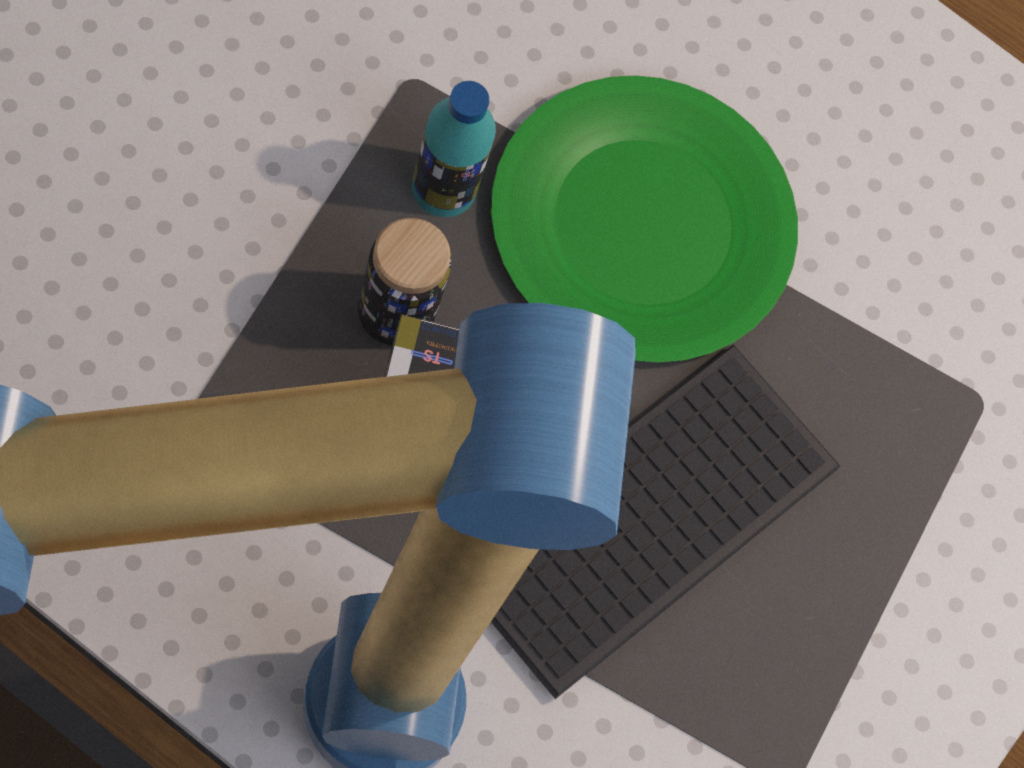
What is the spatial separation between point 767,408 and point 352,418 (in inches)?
31.23

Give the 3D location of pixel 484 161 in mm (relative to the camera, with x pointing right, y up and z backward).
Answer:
(-21, 174, -1910)

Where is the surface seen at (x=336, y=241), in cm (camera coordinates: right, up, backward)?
(-14.1, 11.4, -196.3)

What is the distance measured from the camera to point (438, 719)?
5.630 ft

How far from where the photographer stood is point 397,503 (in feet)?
4.002

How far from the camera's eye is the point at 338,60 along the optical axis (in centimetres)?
202.1

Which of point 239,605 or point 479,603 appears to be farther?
point 239,605

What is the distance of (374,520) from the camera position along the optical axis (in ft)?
6.193

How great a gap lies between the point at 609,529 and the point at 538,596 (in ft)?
2.161

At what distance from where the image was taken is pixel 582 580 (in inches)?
73.94

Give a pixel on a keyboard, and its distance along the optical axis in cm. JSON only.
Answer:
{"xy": [669, 520], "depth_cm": 190.8}

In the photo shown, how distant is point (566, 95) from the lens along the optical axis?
6.632 feet

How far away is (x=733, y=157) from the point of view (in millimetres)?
2030

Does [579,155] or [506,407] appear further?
[579,155]

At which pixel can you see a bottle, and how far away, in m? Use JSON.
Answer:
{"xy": [454, 151], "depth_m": 1.875}

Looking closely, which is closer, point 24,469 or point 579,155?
point 24,469

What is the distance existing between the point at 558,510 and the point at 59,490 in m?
0.247

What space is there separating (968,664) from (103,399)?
2.317ft

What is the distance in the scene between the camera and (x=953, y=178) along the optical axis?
206.9 centimetres
